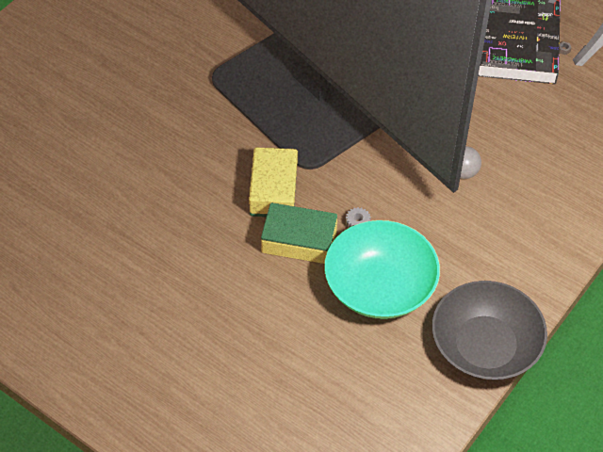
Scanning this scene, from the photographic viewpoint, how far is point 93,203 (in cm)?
169.9

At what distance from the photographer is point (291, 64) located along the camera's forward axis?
1826 mm

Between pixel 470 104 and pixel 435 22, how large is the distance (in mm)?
104

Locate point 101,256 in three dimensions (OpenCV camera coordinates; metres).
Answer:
(-0.250, 0.038, 1.652)

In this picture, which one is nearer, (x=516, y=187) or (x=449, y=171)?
(x=449, y=171)

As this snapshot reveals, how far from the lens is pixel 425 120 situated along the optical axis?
157.2 cm

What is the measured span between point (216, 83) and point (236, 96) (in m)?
0.036

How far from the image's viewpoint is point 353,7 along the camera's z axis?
61.50 inches

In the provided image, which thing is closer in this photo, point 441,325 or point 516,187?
point 441,325

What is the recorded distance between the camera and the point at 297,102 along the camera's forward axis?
178.7 cm

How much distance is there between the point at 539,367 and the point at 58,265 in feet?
3.988

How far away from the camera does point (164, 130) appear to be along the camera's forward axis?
1.770 meters

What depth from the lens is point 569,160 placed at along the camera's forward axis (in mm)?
1746

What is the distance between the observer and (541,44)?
1834mm

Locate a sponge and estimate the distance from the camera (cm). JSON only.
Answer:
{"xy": [272, 179], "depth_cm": 167.8}

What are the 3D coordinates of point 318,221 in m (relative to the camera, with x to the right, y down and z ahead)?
(0.022, -0.005, 1.643)

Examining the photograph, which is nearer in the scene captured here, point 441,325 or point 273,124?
point 441,325

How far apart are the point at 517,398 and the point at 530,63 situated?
0.905 m
